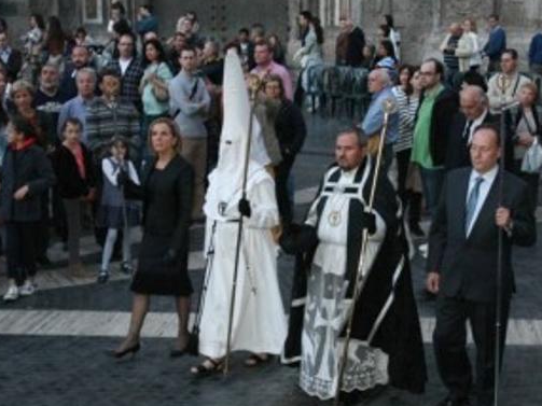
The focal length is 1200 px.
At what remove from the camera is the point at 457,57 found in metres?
18.9

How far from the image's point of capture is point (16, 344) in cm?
875

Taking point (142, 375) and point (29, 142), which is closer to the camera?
point (142, 375)

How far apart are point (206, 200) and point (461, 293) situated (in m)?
1.91

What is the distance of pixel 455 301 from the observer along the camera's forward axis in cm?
697

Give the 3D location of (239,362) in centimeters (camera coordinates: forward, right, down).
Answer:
(819, -21, 108)

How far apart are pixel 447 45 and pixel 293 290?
12089mm

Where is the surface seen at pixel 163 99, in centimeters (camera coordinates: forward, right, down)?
(1276, -114, -110)

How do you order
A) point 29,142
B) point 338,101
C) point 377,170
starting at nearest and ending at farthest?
1. point 377,170
2. point 29,142
3. point 338,101

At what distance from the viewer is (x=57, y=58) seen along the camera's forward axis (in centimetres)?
1478

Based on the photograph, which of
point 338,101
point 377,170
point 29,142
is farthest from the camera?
point 338,101

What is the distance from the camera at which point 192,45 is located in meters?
15.3

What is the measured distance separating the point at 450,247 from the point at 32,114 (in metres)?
5.00

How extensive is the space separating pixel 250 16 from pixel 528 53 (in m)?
6.71

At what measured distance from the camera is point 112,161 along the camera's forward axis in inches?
415

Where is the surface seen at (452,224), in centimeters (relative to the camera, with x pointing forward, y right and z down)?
(696, 105, 13)

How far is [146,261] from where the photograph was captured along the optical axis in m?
8.05

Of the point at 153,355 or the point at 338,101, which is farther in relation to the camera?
the point at 338,101

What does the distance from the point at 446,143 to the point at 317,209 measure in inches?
145

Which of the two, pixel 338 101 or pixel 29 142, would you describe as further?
pixel 338 101

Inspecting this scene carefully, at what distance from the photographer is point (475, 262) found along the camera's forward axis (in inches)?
270

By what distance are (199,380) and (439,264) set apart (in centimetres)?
187

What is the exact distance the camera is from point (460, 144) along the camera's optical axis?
9.78 metres
